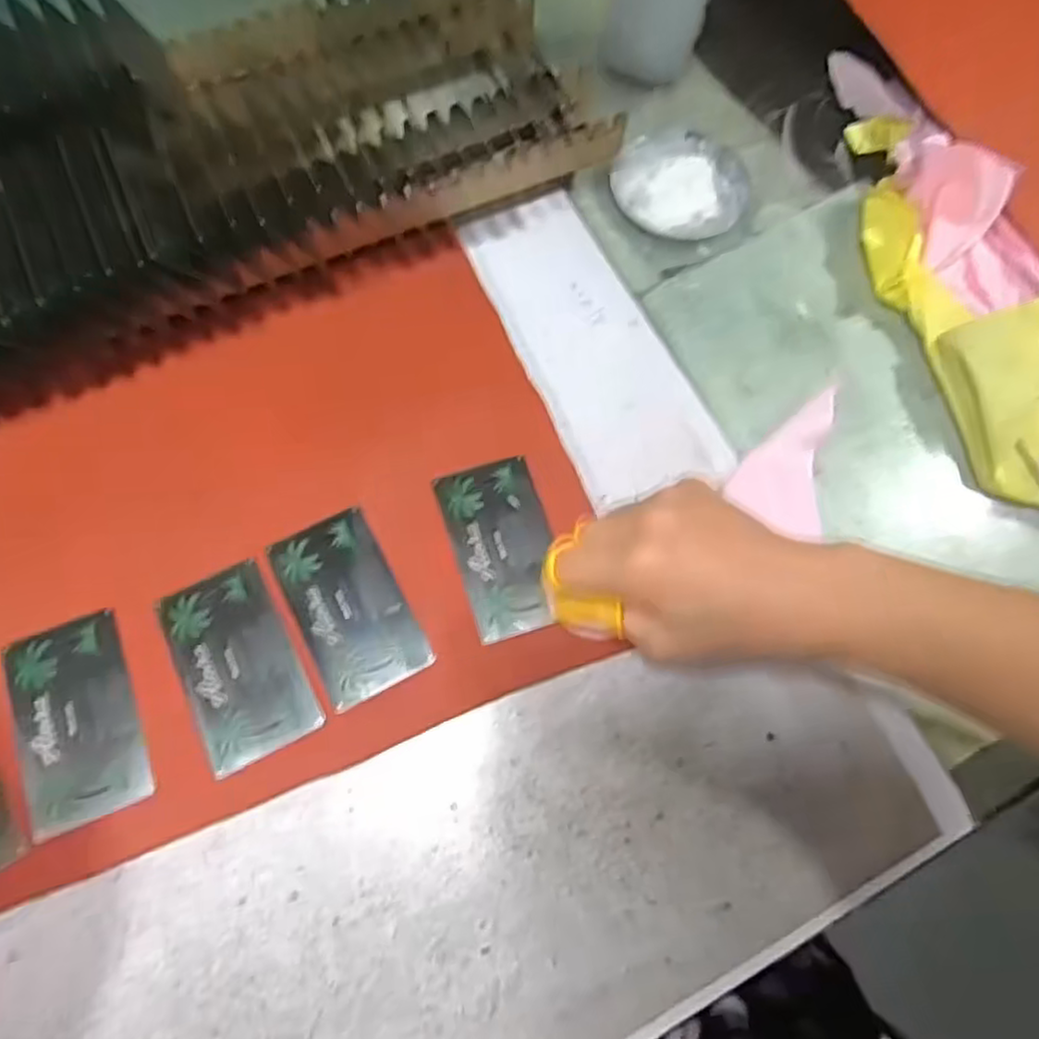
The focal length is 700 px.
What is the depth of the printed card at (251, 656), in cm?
31.3
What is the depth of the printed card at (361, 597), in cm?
32.4
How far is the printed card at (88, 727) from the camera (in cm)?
30.2
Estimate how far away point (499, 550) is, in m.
0.336
